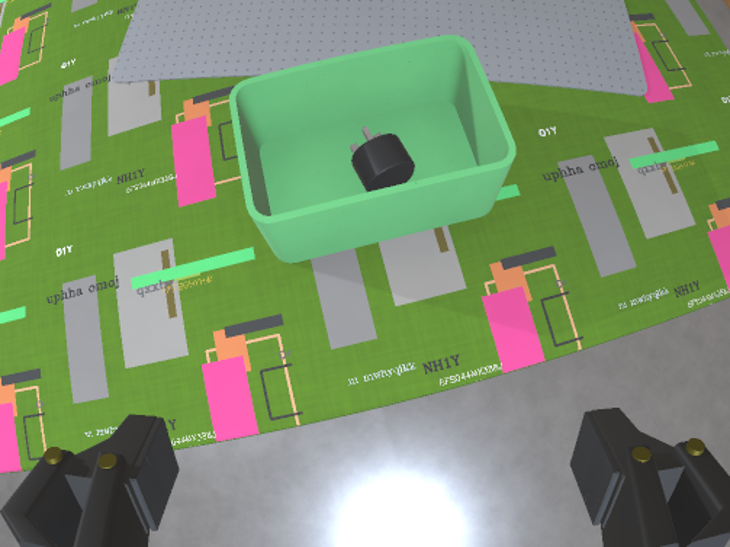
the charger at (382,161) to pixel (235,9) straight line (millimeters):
263
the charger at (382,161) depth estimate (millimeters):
397
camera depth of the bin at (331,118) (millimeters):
448
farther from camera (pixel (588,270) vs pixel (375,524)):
pixel (375,524)
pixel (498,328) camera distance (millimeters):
406
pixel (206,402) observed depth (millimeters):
398
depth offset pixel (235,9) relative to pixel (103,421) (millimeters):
109
